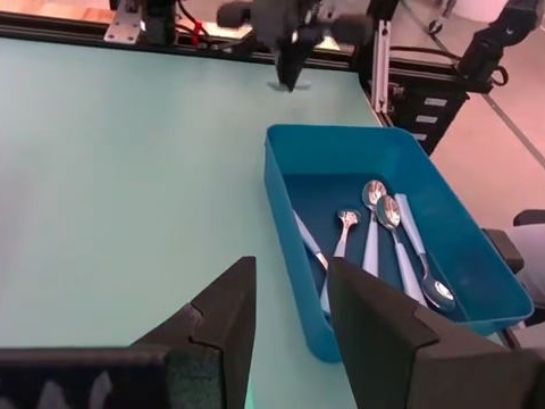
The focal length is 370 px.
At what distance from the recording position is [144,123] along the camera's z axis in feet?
1.608

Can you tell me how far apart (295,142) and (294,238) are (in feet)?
0.508

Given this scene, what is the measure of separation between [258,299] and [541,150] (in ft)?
9.674

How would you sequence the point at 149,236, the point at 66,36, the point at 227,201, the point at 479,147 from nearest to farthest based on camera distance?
the point at 149,236 → the point at 227,201 → the point at 66,36 → the point at 479,147

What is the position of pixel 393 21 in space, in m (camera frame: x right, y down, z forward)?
(0.220, -0.335, 0.678)

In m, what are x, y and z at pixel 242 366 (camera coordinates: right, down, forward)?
(-0.006, 0.034, 0.077)

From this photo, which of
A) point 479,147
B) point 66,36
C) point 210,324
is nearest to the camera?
point 210,324

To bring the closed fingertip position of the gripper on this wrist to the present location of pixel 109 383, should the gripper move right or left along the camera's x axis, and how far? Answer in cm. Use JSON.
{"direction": "left", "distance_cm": 2.2}

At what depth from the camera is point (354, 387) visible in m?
0.085

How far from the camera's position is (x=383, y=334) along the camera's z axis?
6.9 cm

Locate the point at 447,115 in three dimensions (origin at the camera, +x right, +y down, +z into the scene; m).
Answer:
(0.378, -0.192, 0.804)

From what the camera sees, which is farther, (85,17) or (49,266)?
(85,17)

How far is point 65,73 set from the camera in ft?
1.752

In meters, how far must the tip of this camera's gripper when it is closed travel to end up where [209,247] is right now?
0.274

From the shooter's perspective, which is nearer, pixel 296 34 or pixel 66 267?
pixel 66 267

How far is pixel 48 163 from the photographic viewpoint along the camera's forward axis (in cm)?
40.9

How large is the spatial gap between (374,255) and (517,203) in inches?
84.66

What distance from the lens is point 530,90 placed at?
327.2 centimetres

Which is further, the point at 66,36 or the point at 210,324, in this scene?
the point at 66,36

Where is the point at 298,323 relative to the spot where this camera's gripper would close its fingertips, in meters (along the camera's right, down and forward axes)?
(0.017, 0.088, 0.224)

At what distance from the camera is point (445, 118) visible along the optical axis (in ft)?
2.656

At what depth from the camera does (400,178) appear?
19.02 inches

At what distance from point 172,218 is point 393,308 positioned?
342 millimetres

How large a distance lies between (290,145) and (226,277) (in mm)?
373

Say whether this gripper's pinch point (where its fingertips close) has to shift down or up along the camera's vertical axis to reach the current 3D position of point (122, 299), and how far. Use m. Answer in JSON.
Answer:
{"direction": "down", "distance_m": 0.063}

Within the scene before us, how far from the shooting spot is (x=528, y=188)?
2251mm

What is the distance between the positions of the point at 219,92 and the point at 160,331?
0.555 metres
